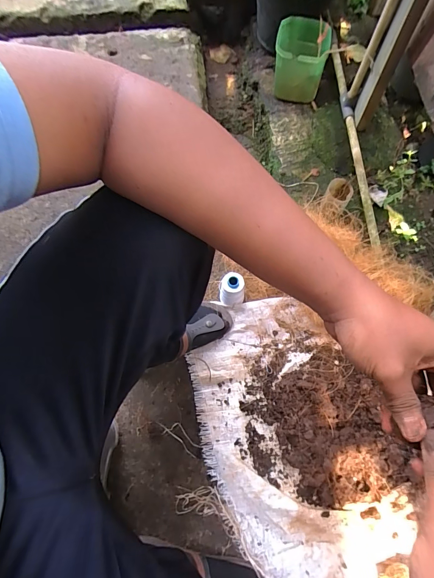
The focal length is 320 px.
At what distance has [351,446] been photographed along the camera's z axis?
0.626 meters

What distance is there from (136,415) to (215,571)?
0.327 m

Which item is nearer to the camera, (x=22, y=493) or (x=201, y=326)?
(x=22, y=493)

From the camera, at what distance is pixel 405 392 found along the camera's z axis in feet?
0.771

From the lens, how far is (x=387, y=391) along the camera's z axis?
24.1 cm

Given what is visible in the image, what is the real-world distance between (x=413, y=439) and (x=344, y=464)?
1.589 feet

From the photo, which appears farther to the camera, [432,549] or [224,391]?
[224,391]

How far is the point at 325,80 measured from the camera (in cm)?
106.7

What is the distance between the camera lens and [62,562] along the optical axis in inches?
12.23

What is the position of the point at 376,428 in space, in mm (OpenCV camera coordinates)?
(352, 308, 648)

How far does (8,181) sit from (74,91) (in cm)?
7.8

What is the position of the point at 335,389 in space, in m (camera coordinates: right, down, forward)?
(0.266, 0.226, 0.669)

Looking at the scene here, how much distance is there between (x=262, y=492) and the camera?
0.606 meters

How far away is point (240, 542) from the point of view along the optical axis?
58.2 cm

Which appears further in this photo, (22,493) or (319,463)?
(319,463)

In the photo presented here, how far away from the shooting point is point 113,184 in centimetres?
28.1

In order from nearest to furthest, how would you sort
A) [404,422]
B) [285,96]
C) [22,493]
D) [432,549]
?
[432,549]
[404,422]
[22,493]
[285,96]

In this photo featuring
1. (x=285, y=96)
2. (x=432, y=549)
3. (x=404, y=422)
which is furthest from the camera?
(x=285, y=96)

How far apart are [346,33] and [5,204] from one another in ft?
3.999

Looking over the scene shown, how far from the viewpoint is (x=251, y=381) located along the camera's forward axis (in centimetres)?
70.8

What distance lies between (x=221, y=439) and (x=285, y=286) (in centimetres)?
50.7

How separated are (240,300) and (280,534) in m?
0.491

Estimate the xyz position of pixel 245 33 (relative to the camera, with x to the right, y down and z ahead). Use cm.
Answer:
(11.1, -87.6, 117.1)
